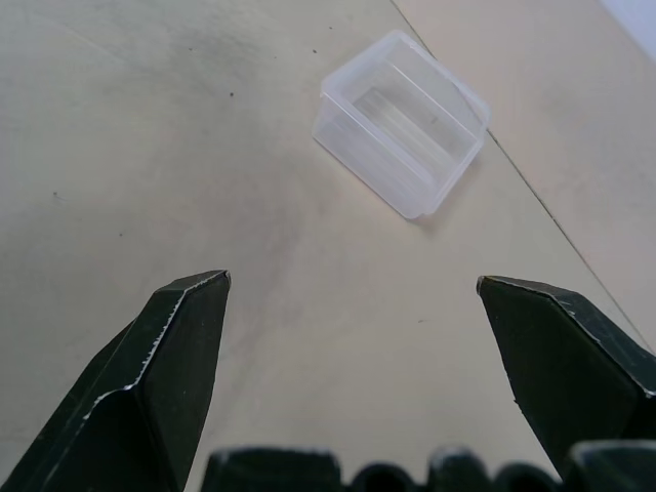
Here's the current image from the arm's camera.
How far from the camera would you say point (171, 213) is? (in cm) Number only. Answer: 21.6
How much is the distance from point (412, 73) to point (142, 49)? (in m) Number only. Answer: 0.187
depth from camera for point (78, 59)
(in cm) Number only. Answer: 23.4
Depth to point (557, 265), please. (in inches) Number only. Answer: 12.4
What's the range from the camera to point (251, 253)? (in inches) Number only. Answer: 8.8
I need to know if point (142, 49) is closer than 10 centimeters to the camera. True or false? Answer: False
